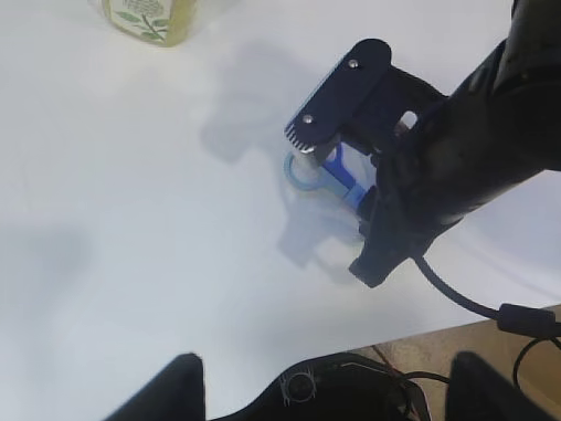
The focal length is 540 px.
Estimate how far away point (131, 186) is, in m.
0.377
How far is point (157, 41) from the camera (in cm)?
39.1
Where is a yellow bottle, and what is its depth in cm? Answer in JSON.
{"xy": [160, 22], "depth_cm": 36.7}
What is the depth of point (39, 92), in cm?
36.8
